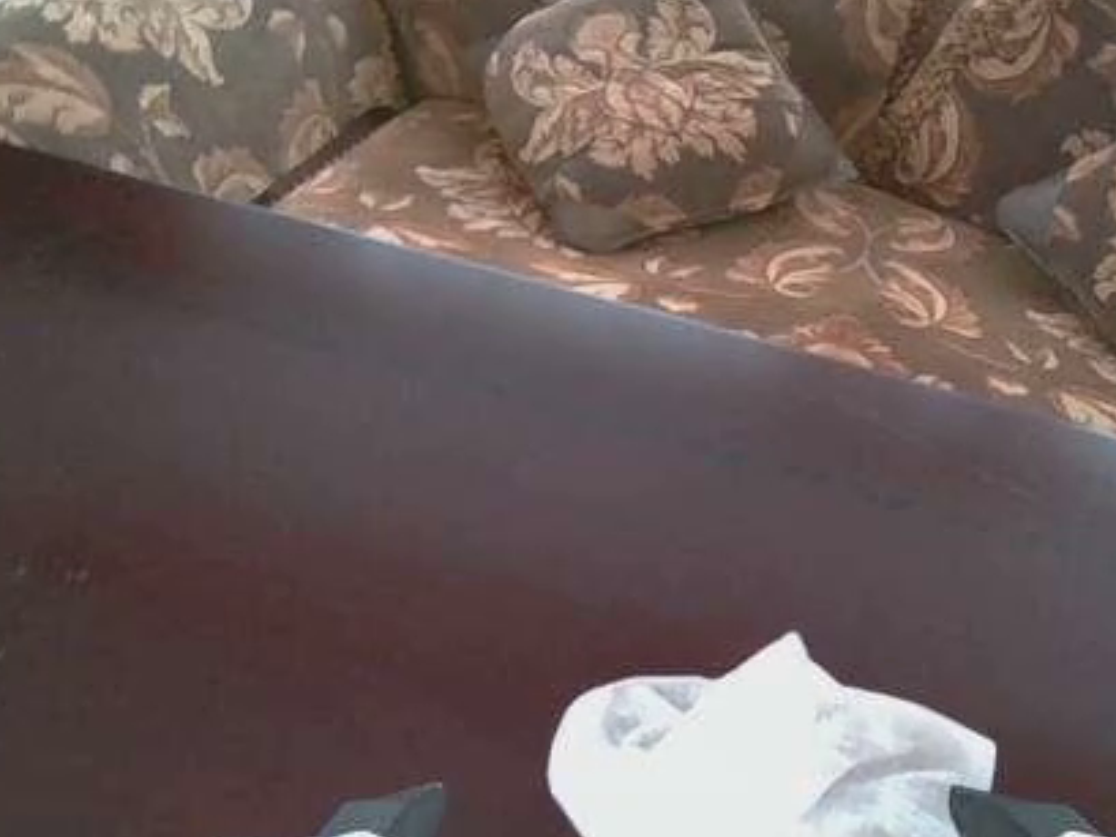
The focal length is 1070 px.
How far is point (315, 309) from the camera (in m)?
0.413
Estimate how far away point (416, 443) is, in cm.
37.1
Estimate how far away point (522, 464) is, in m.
0.369
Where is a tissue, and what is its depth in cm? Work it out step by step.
Location: (746, 753)
Edges: (549, 766), (997, 766)
Size in the image = 997 - 549 = 448 px
Real size ≈ 12.3 cm
Depth = focal length × real size / size in the image = 1070 × 12.3 / 448 = 29.4 cm
